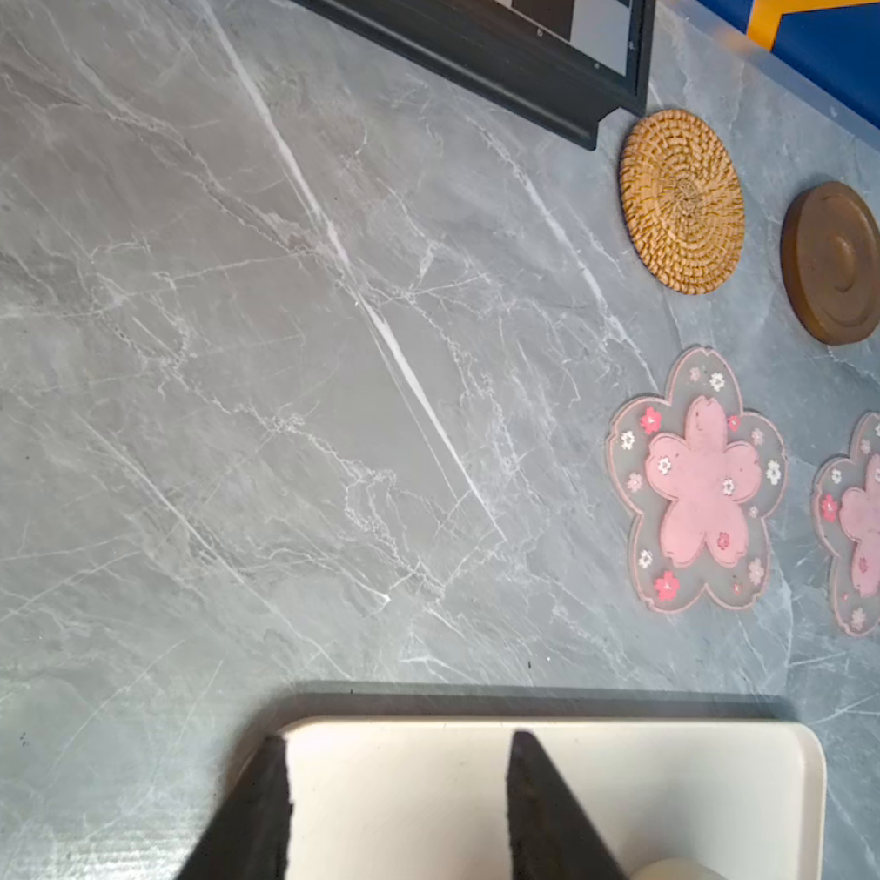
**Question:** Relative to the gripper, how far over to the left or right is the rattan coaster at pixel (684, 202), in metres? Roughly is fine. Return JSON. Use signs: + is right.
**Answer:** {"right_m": 0.18}

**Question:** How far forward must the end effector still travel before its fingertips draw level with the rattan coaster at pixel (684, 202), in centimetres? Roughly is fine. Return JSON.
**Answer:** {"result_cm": 32}

